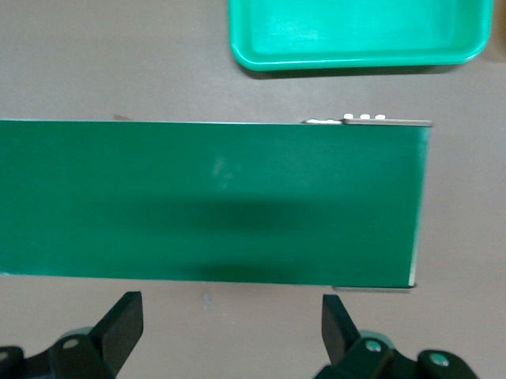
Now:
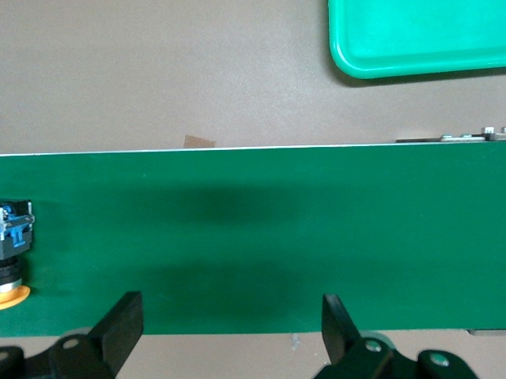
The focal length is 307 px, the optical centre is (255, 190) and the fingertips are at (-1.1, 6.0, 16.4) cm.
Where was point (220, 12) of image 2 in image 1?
[145, 11]
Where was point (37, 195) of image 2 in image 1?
out of view
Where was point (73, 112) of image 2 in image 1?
[20, 89]
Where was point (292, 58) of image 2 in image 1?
[204, 53]
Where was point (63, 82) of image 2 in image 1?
[12, 63]
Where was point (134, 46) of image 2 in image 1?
[72, 36]
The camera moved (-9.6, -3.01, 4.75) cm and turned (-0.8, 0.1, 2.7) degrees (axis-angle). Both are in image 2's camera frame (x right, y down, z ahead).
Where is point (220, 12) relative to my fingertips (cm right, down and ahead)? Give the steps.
Match in image 1: (145, 11)
Lens distortion: small
With the camera's turn undone = (145, 11) rotated by (0.8, -0.1, -2.7) degrees = (135, 11)
Parallax in x = 135 - 220 = -85 px
Pixels from centre = 135 - 255 = -120 px
Depth = (focal length * move right - pixels from centre * move ahead) / parallax = (307 * (-9.6) - (-120) * 4.75) / (-85) = (-2947.2 - (-570)) / (-85) = -2377.2 / (-85) = 28.0 cm
Right of the camera: about -3.1 cm
Down from the camera: about -16.5 cm
From the fingertips = (right, down, depth) - fingertips = (-3.1, -16.5, 28.0) - (-1.1, 6.0, 16.4) = (-2.0, -22.5, 11.6) cm
Between the fingers? no
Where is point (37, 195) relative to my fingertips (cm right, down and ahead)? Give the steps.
Match in image 1: out of view, so can't triangulate
Depth: about 23.0 cm
Right of the camera: about -16.5 cm
Down from the camera: about 0.4 cm
From the fingertips = (right, down, depth) - fingertips = (-16.5, 0.4, 23.0) - (-1.1, 6.0, 16.4) = (-15.4, -5.6, 6.6) cm
Between the fingers? no
